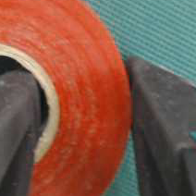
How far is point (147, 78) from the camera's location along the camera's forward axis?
136 mm

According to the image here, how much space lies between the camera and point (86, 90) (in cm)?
13.9

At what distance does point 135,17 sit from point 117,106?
0.097 ft

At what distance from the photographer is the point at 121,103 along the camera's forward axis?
0.462 ft

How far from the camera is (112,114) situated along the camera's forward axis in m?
0.141

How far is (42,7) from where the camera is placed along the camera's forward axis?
132 millimetres

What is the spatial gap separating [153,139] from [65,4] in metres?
0.039

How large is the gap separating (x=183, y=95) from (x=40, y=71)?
0.034 m

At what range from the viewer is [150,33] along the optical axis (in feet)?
0.522

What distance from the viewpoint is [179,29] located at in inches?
6.26

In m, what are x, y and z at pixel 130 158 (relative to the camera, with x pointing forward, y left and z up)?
(0.167, -0.009, -0.017)

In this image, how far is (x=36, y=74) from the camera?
0.137 metres

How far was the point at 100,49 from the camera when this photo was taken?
13.6cm

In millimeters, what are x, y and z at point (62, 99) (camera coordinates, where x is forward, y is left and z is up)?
(139, 8, 0)

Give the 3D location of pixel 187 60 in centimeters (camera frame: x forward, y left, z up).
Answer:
(16.2, -2.4, 1.0)

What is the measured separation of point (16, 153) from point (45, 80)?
22 mm

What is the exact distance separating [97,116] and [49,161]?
0.053 ft
